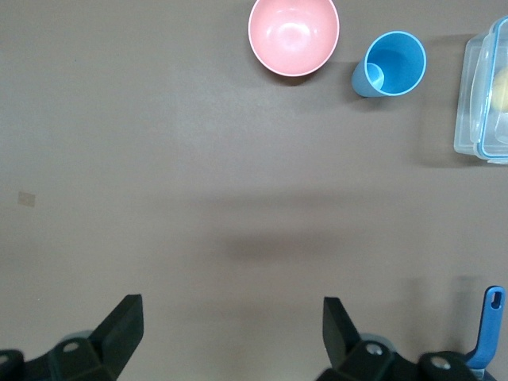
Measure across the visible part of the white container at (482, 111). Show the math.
Real span ≈ 19.9 cm
Edge pixels: (481, 34), (481, 158)
Span in pixels = 158 − 34 = 124 px
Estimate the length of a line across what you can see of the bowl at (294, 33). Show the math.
Real span ≈ 13.3 cm
Edge pixels: (249, 38), (337, 38)
Span in pixels = 337 − 249 = 88 px
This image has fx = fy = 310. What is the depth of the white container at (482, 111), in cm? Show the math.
Depth = focal length × real span / span in pixels = 310 × 19.9 / 124 = 49.8 cm
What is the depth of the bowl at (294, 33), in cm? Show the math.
Depth = focal length × real span / span in pixels = 310 × 13.3 / 88 = 46.9 cm
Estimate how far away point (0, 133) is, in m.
0.532
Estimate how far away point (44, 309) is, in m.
0.584
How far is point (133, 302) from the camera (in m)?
0.139
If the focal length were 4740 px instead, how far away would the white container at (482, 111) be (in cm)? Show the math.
Depth = focal length × real span / span in pixels = 4740 × 19.9 / 124 = 760.7 cm
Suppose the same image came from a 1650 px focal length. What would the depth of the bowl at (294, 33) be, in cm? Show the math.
Depth = focal length × real span / span in pixels = 1650 × 13.3 / 88 = 249.4 cm
